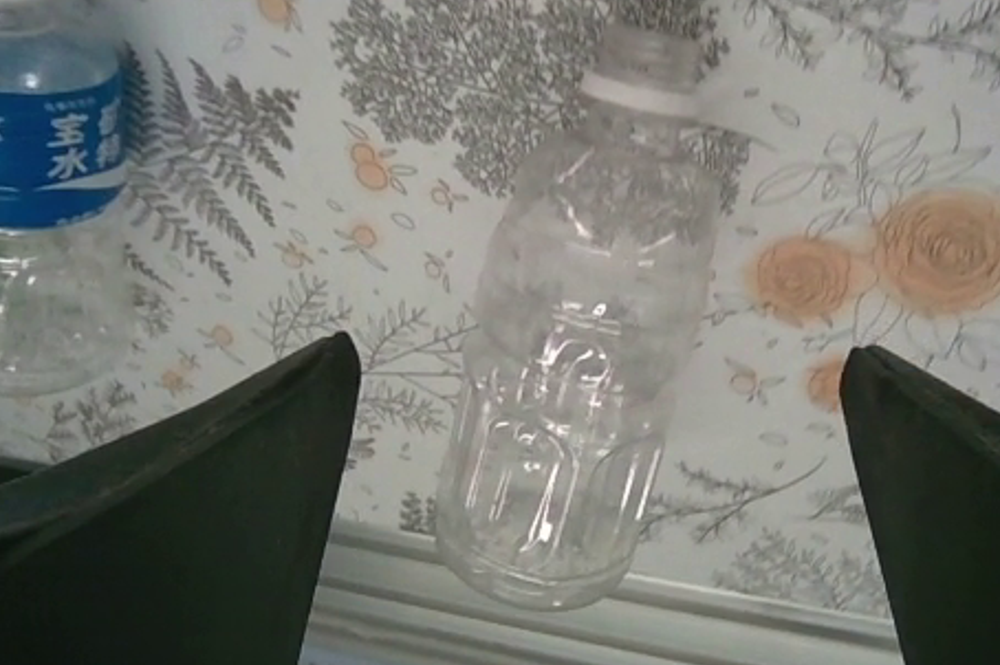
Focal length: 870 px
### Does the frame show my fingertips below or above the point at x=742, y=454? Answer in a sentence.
The fingertips appear above the point at x=742, y=454 in the frame.

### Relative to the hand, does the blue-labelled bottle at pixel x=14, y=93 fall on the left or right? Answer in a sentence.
Aligning the TCP with the blue-labelled bottle at pixel x=14, y=93 requires a shift to the left.

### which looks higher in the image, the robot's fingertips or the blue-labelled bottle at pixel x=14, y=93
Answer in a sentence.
In the image, the blue-labelled bottle at pixel x=14, y=93 appears higher than the robot's fingertips.

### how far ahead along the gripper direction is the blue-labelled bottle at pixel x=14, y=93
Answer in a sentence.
Ignoring sideways offset, the blue-labelled bottle at pixel x=14, y=93 is ahead of the fingertips along the gripper's axis by 10.8 centimeters.

